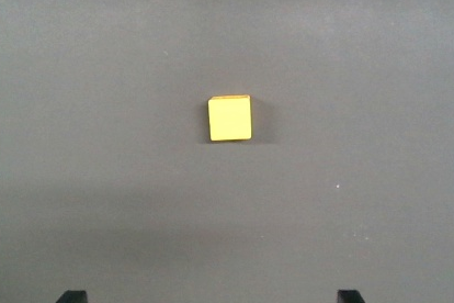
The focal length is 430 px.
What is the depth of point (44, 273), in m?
0.612
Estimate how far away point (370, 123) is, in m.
0.556
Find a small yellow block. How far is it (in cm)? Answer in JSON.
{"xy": [230, 110], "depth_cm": 50.8}
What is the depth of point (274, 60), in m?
0.546
